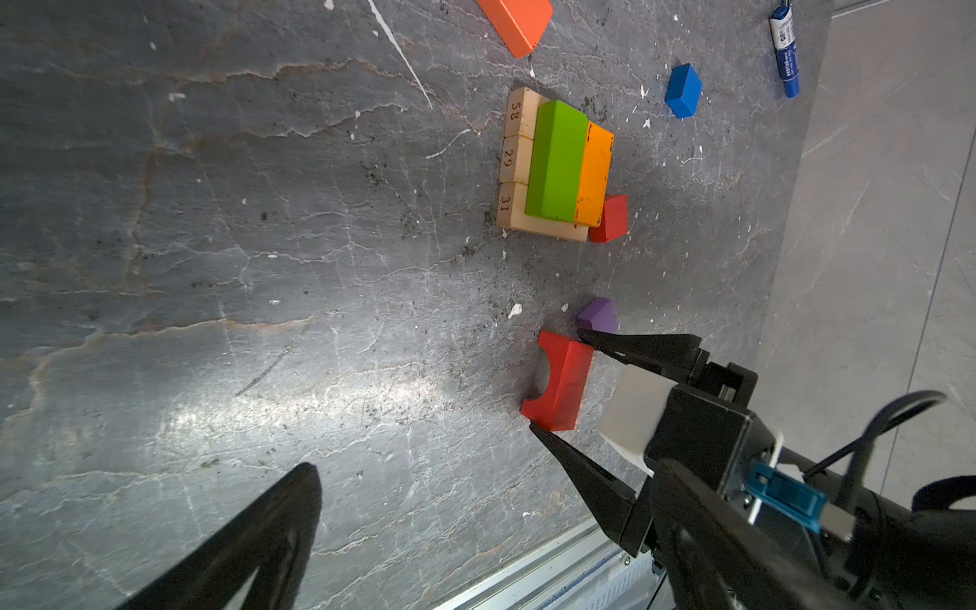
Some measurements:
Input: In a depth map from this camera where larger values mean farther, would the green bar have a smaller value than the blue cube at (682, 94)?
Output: yes
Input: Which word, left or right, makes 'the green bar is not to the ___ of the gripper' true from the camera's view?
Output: left
